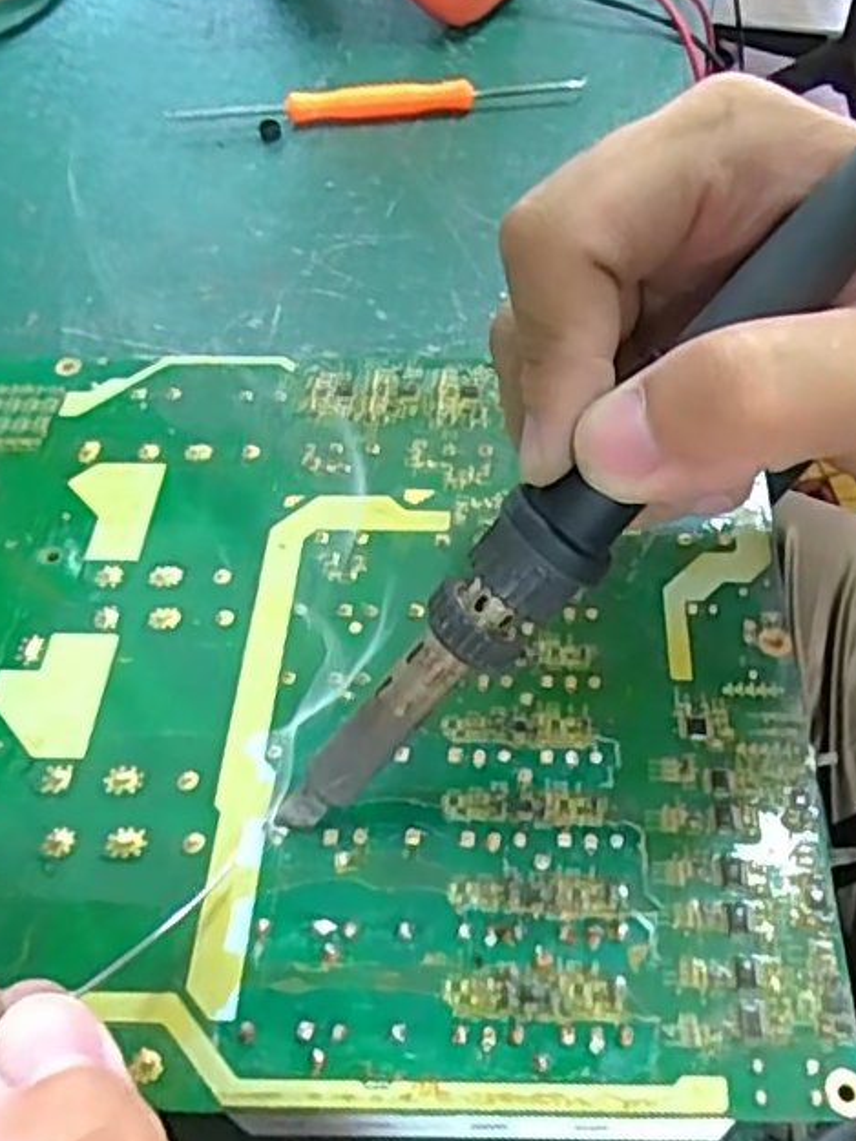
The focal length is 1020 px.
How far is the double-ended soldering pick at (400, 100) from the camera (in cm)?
43.3
